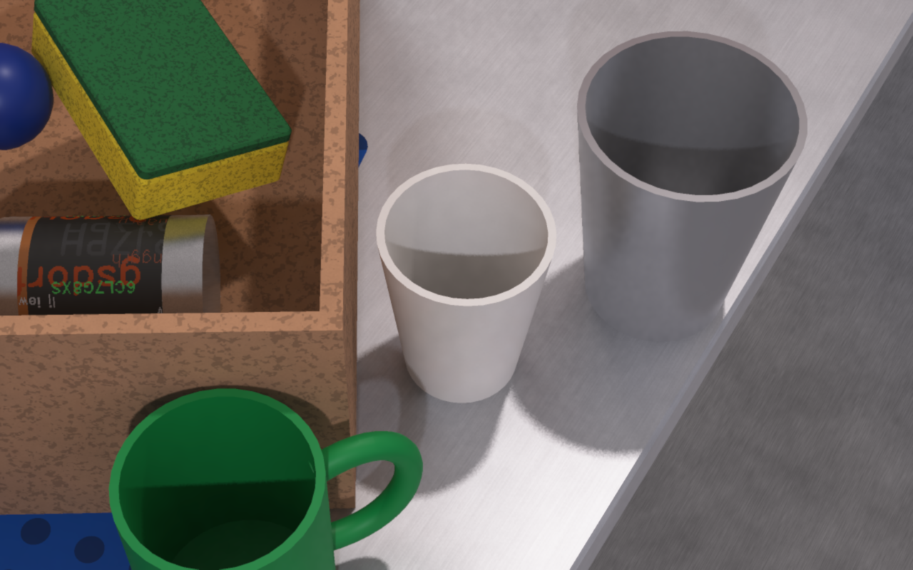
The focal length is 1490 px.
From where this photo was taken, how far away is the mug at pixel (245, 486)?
Roughly 53.3 cm

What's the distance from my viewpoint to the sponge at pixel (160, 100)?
Roughly 57.2 cm

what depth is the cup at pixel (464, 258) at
Roughly 59.0 cm

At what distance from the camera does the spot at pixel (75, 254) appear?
Roughly 55.6 cm

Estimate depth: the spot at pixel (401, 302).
Roughly 53.9 cm

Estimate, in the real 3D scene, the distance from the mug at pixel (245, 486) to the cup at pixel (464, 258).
Roughly 12.8 cm

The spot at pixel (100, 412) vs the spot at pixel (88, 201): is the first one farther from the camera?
No

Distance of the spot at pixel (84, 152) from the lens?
Roughly 65.8 cm

